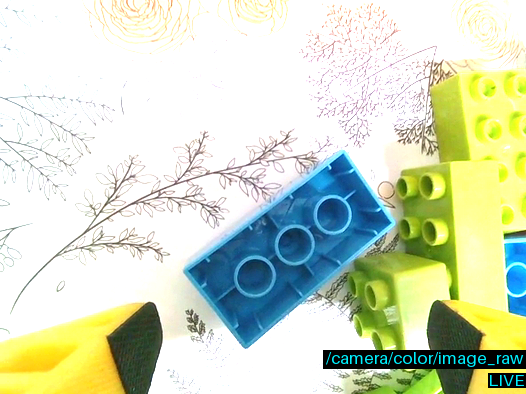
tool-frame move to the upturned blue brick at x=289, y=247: left by 0.1 centimeters / up by 0.3 centimeters / forward by 2.9 centimeters
